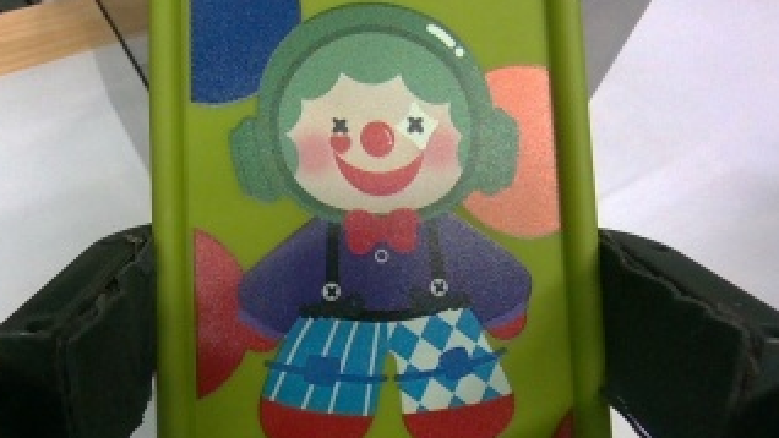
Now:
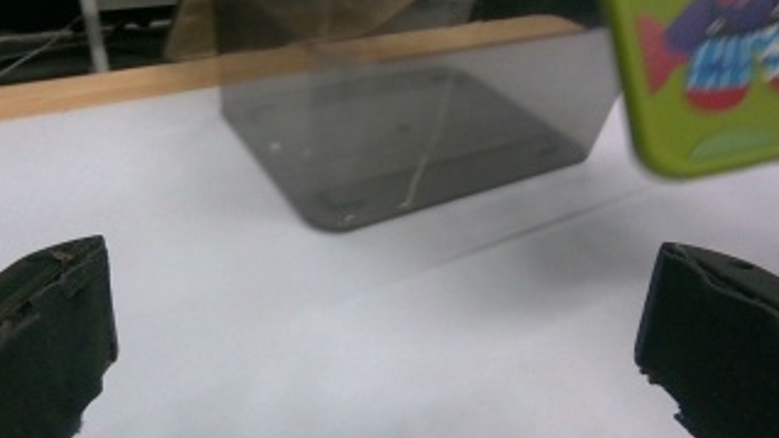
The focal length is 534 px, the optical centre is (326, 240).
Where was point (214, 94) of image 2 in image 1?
[103, 57]
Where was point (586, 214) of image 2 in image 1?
hidden
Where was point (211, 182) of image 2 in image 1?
[91, 208]
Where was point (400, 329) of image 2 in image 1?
hidden
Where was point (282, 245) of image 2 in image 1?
hidden
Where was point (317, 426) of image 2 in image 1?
out of view
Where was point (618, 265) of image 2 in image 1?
hidden
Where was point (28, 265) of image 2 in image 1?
on the gripper
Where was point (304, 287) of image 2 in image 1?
hidden
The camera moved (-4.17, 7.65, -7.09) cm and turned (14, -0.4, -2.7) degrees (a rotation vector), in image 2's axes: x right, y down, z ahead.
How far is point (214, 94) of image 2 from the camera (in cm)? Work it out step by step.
In image 1: (103, 57)
Lens distortion: small
With the camera's turn undone = (103, 57) rotated by (-14, 0.4, 2.7) degrees = (124, 185)
Parallax in y = 185 - 94 = 91 px
Pixels from centre = 185 - 240 = -55 px
Depth = (focal length * move down - pixels from centre * move ahead) / parallax = (534 * 7.65 - (-55) * (-7.09)) / 91 = (4085.1 - 389.95) / 91 = 3695.15 / 91 = 40.6 cm
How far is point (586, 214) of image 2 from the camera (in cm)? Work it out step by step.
In image 1: hidden, so can't triangulate
Depth by eye ≈ 32.6 cm
